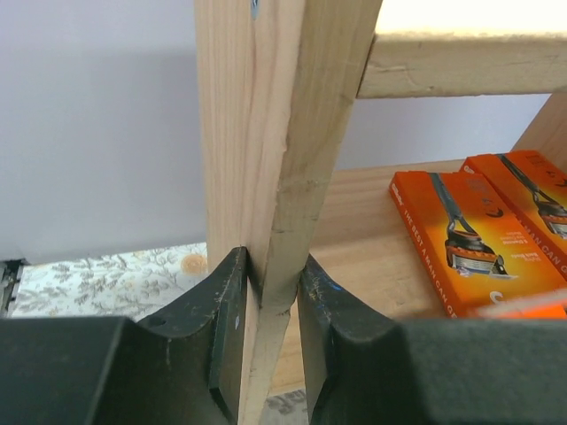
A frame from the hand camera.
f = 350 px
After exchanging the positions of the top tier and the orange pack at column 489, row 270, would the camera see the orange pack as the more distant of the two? no
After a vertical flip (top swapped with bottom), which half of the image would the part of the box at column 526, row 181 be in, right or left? right
